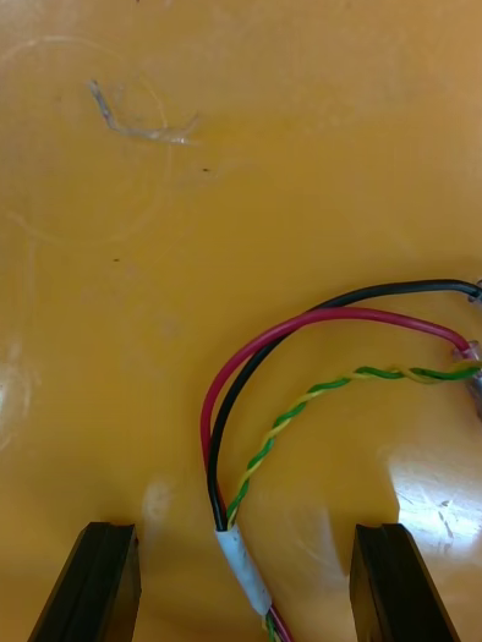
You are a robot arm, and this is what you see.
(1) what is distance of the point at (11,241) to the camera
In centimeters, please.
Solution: Roughly 8.2 centimeters.
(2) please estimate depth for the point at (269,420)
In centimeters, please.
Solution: Roughly 9.4 centimeters.
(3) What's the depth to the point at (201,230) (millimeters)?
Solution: Roughly 81 millimeters.
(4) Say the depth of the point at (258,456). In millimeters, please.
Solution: Roughly 96 millimeters.
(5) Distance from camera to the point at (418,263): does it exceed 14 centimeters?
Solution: No.
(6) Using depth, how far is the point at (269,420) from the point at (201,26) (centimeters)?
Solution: Roughly 6.9 centimeters.
